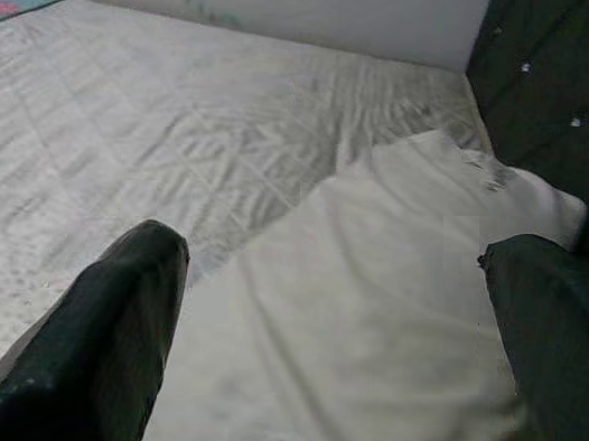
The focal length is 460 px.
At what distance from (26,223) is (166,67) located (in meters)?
0.589

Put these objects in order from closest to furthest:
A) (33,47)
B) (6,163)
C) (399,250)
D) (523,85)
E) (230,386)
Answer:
1. (230,386)
2. (399,250)
3. (6,163)
4. (523,85)
5. (33,47)

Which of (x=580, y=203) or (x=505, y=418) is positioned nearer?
(x=505, y=418)

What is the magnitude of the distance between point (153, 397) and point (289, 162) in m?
0.768

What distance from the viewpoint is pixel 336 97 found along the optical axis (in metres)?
1.079

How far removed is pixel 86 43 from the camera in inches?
45.00

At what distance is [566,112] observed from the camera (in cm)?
70.2

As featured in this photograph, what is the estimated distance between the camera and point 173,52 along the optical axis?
1173mm

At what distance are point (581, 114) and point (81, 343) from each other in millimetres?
763

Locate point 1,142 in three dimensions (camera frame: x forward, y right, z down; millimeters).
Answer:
(771, -488, -130)

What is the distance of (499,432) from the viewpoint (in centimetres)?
33.8

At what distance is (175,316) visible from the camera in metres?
0.094

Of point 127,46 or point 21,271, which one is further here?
point 127,46

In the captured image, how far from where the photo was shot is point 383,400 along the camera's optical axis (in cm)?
32.5

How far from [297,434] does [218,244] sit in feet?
1.227

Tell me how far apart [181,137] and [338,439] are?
0.674m

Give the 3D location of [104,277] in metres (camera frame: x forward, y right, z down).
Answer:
(0.072, -0.030, 0.009)

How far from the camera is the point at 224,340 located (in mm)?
369

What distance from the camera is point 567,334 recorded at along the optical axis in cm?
7.2

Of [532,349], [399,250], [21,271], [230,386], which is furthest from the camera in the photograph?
[21,271]

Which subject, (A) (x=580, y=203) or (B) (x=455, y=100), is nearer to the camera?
(A) (x=580, y=203)

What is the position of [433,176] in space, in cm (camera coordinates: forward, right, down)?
(55.6, 17.1, -5.4)

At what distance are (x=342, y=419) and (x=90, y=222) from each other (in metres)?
0.484
